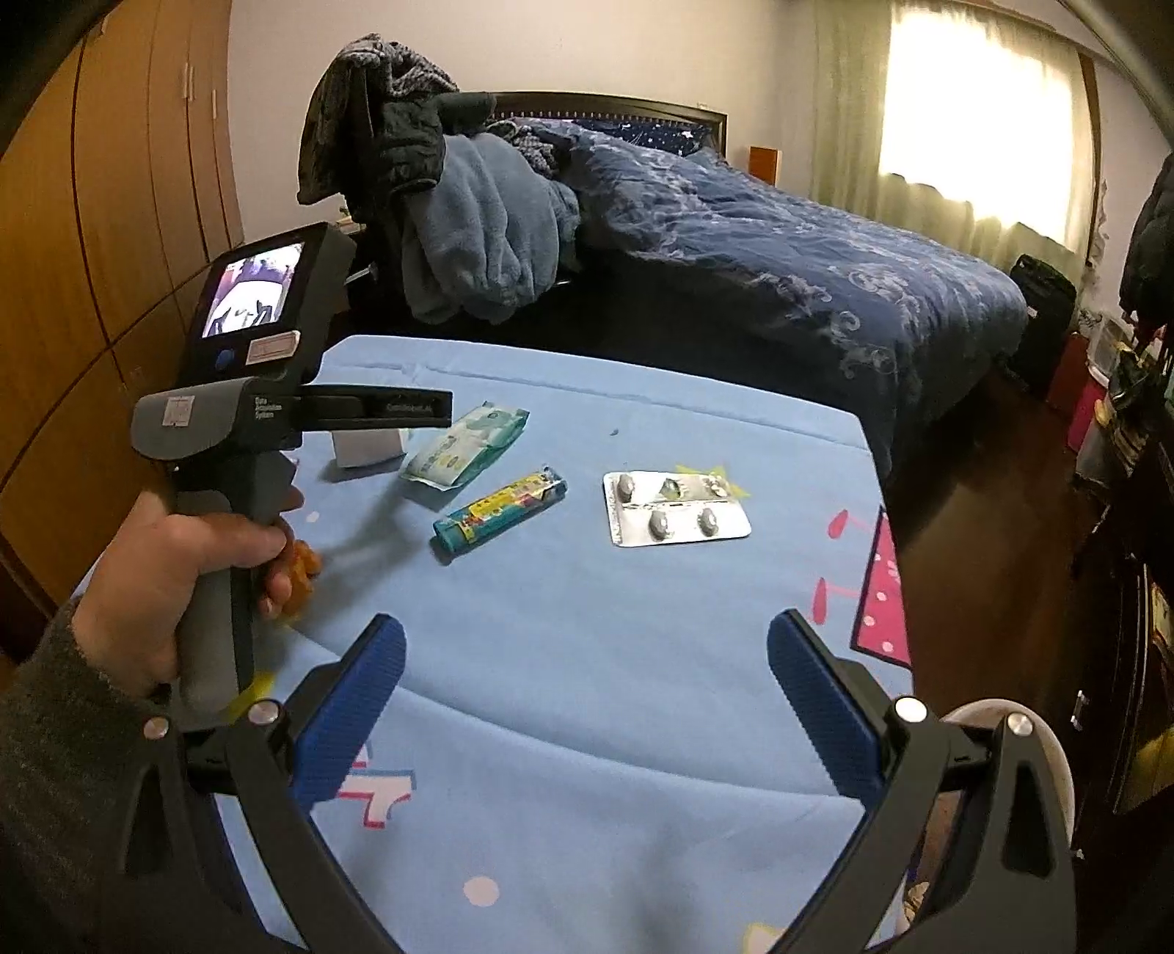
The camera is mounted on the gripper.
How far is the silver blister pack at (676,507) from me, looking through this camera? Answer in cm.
26cm.
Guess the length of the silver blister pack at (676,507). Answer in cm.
8cm.
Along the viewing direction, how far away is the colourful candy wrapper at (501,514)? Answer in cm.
25cm.
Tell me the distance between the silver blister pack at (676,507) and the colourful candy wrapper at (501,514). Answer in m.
0.10m.
